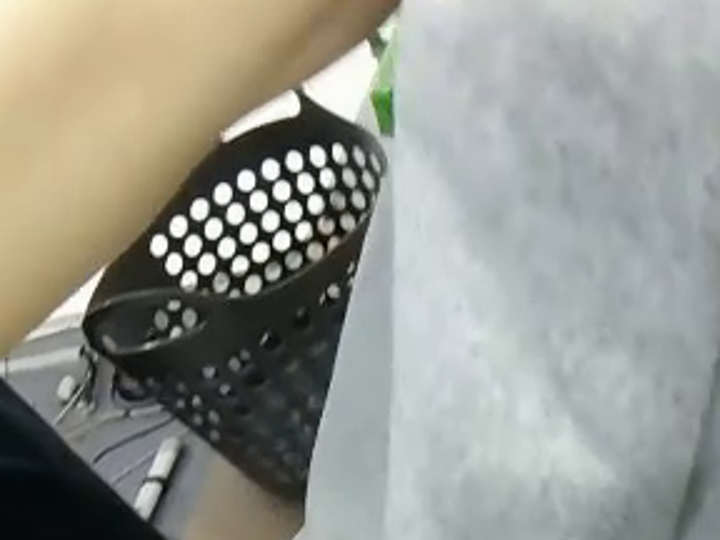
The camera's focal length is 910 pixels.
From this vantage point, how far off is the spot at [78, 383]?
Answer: around 279 cm
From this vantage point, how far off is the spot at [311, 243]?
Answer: around 77 cm
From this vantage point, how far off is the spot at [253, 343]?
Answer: around 54 cm
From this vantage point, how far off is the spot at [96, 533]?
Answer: around 66 cm
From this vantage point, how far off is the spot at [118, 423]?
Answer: around 254 cm
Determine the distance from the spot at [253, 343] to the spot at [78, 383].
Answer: around 243 cm
